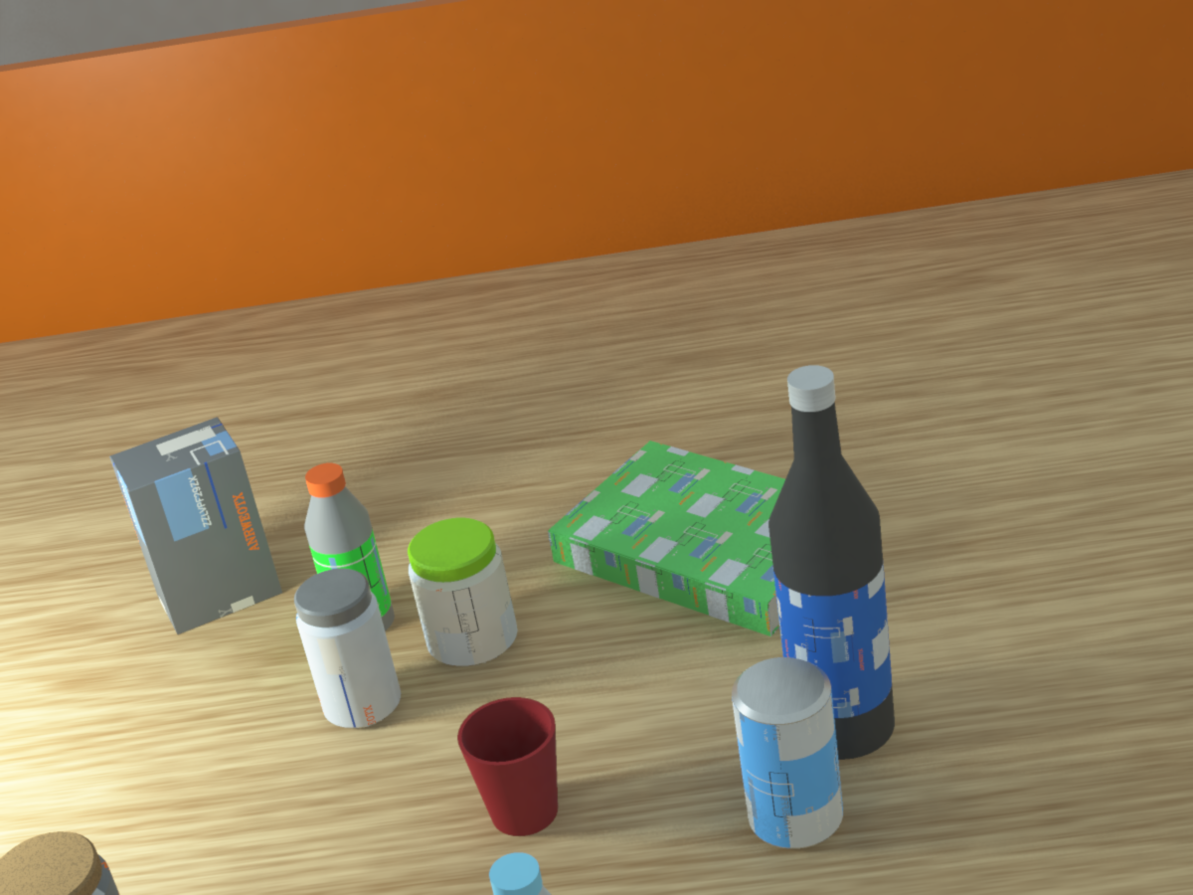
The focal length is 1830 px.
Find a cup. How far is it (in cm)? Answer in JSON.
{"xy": [518, 782], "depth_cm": 126.6}
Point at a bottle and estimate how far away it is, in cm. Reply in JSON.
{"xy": [344, 533], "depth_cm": 146.4}
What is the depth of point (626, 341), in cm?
187.3
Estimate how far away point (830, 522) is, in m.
1.218
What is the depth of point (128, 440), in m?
1.851
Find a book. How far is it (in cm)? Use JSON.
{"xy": [680, 534], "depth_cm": 152.3}
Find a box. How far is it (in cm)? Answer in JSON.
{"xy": [197, 524], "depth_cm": 152.4}
